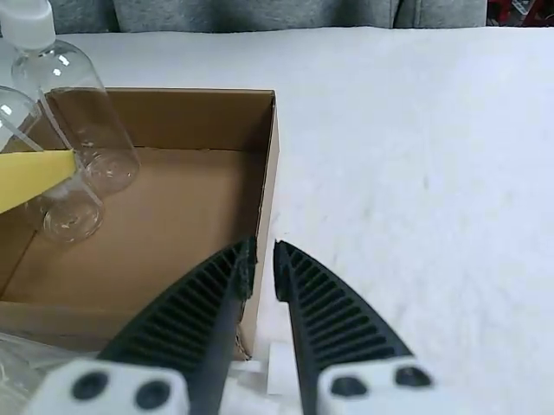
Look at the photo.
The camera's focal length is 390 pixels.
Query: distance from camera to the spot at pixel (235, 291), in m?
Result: Depth: 0.119 meters.
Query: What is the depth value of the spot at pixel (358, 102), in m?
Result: I'd estimate 0.378 meters.
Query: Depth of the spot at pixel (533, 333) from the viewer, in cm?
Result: Its depth is about 23.3 centimeters.
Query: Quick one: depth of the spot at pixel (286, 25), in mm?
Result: I'd say 452 millimeters.
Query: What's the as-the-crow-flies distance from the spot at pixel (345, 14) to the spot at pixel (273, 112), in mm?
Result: About 252 millimeters.
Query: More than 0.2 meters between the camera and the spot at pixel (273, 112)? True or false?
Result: true
